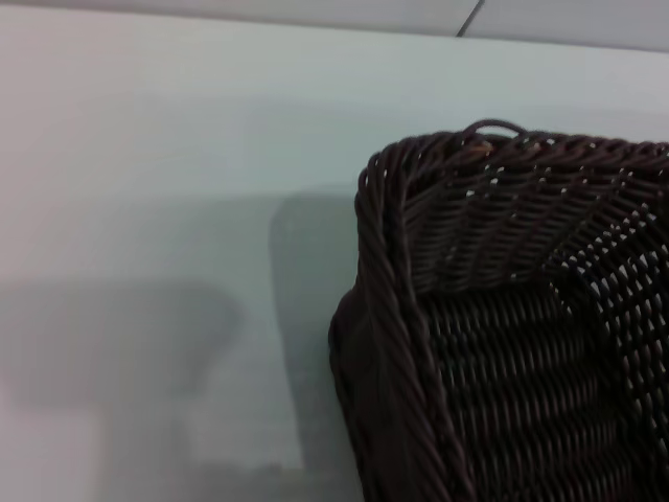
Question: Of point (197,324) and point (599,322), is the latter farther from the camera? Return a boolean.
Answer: true

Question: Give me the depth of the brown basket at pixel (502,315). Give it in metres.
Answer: 0.380 m

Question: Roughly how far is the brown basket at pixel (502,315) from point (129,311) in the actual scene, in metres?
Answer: 0.212 m

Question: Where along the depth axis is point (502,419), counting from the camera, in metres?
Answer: 0.348 m

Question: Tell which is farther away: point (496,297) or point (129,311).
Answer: point (496,297)

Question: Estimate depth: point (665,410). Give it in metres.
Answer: 0.361 m

